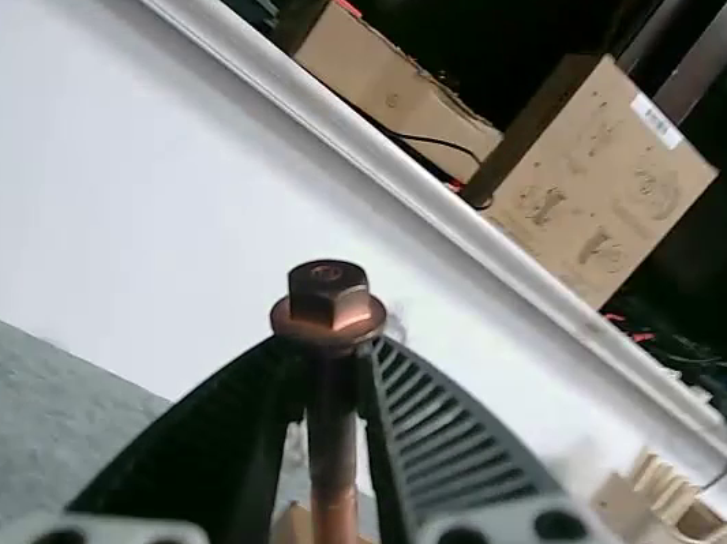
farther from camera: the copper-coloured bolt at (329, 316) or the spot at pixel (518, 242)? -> the spot at pixel (518, 242)
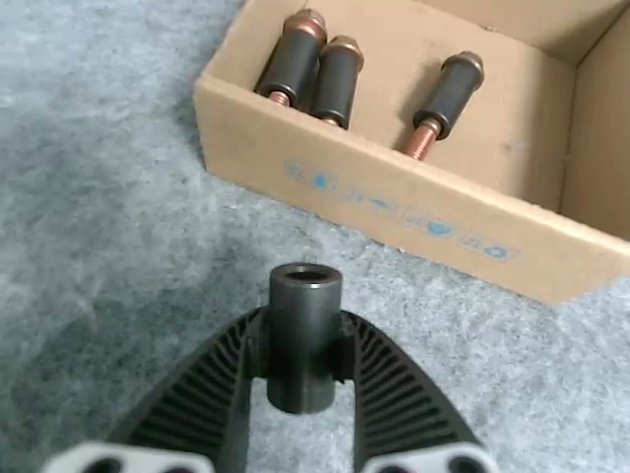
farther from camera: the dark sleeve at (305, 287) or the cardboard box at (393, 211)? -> the cardboard box
